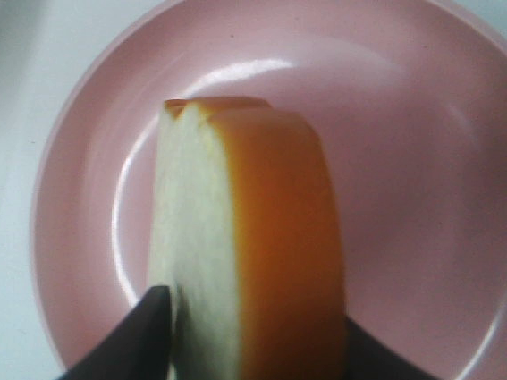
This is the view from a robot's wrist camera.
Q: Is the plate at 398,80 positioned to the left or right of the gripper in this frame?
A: Right!
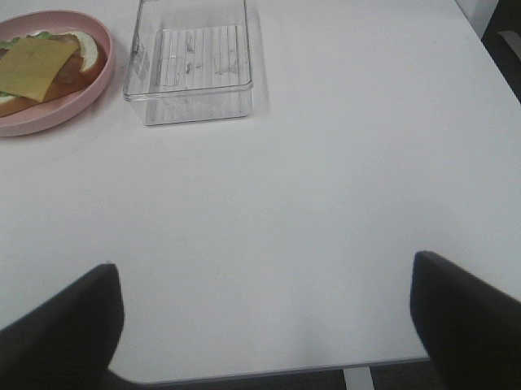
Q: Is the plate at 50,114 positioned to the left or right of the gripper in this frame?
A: Left!
